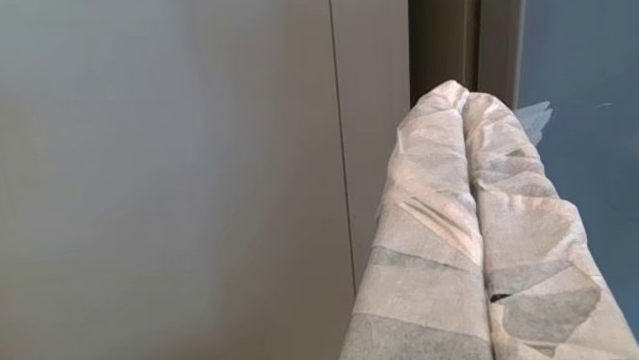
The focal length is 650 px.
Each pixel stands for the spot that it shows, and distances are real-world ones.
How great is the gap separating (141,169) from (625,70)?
15.71 inches

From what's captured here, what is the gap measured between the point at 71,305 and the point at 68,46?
18.6 centimetres

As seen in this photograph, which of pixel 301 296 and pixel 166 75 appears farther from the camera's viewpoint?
pixel 301 296

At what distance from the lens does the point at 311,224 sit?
563 millimetres

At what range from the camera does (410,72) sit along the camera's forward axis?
573 millimetres

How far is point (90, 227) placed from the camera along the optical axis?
459mm

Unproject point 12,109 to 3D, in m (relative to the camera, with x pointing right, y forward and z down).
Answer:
(-0.174, 0.398, -0.041)

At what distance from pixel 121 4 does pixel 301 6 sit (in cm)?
12.1

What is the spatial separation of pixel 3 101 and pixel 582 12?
0.393 metres

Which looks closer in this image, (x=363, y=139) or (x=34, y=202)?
(x=34, y=202)

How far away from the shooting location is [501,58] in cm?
47.9

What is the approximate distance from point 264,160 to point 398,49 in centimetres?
13.9

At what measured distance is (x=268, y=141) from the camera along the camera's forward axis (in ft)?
1.638

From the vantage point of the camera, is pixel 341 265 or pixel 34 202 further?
pixel 341 265

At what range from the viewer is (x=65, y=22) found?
1.275ft

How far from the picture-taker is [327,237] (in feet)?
1.902

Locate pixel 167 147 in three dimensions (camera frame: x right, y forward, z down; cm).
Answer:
(-10.1, 45.8, -2.2)

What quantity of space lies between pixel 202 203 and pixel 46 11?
172 millimetres

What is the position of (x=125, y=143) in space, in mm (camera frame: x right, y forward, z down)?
(-124, 442, -24)

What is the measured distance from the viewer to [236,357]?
59.2 cm

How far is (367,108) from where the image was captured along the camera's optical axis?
1.757 ft
